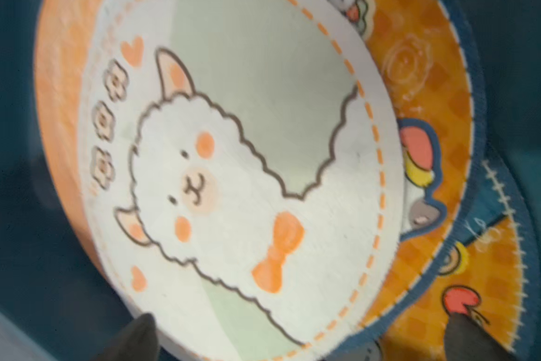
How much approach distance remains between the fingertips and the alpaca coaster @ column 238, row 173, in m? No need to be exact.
The alpaca coaster @ column 238, row 173 is 0.05 meters ahead.
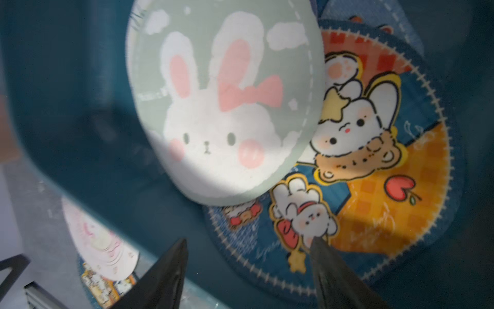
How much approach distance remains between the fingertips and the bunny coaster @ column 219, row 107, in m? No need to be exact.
The bunny coaster @ column 219, row 107 is 0.06 meters ahead.
